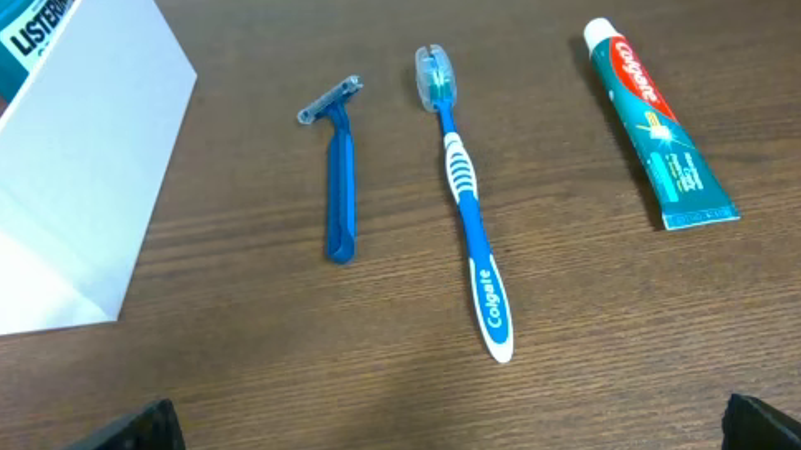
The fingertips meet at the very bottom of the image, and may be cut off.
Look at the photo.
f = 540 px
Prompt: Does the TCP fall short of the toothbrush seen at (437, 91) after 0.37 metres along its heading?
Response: Nope

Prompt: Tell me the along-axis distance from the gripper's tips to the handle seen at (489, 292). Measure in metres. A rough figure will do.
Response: 0.13 metres

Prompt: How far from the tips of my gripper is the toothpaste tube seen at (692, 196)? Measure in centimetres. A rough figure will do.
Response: 20 centimetres

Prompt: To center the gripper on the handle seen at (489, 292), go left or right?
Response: Right

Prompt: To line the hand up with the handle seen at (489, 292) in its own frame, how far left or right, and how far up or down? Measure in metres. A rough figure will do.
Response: 0.02 metres to the right, then 0.05 metres down

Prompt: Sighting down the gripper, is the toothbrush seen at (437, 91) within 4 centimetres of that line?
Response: Yep

